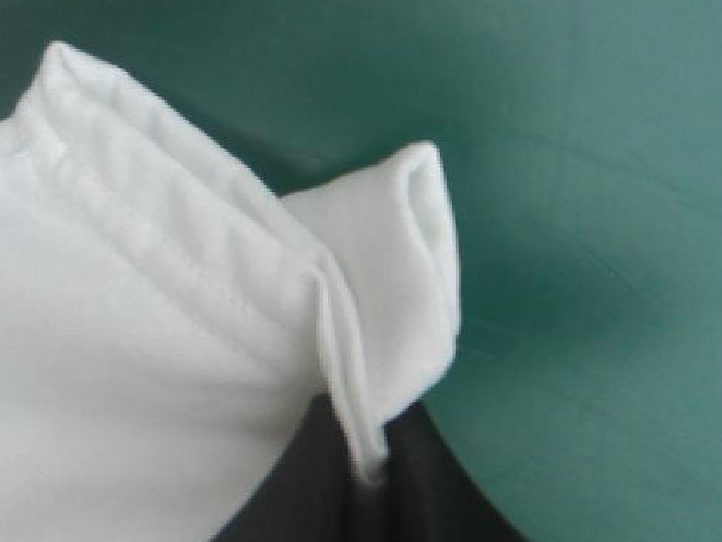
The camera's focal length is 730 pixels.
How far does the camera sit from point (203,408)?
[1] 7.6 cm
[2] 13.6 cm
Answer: 2
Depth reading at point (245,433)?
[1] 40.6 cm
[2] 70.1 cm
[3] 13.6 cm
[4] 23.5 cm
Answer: 3
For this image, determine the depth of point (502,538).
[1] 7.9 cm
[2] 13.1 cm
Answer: 1
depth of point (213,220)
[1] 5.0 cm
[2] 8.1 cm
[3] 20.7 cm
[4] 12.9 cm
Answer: 4
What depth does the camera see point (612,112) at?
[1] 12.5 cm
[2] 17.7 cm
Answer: 1
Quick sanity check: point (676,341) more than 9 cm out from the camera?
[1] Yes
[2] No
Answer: 1
